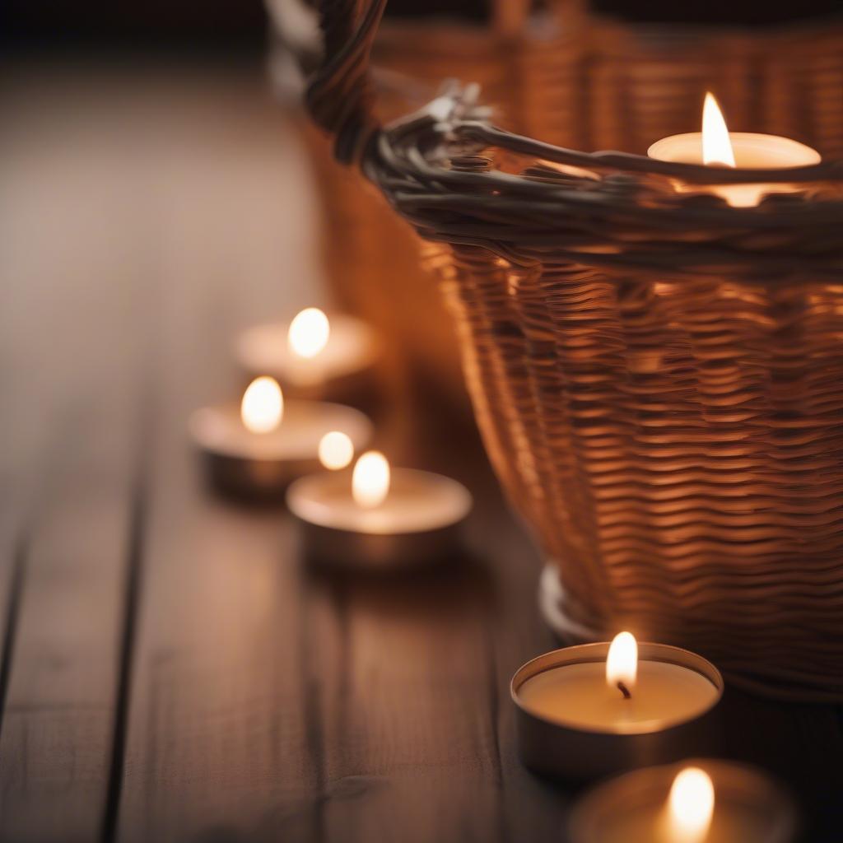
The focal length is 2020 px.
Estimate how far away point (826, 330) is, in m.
0.341
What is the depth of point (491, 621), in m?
0.424
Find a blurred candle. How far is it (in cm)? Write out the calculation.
Position in the image: (379, 515)
Opposite edges: (290, 510), (463, 517)
Span in the image = √((463 − 290)² + (517 − 510)²) = 173 px
Real span ≈ 4.0 cm
Depth = focal length × real span / span in the image = 2020 × 4.0 / 173 = 46.7 cm
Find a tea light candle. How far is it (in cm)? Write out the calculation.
Position in the image: (613, 706)
Opposite edges: (518, 718), (722, 695)
Span in the image = √((722 − 518)² + (718 − 695)²) = 205 px
Real span ≈ 3.7 cm
Depth = focal length × real span / span in the image = 2020 × 3.7 / 205 = 36.5 cm
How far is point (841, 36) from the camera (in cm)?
49.3
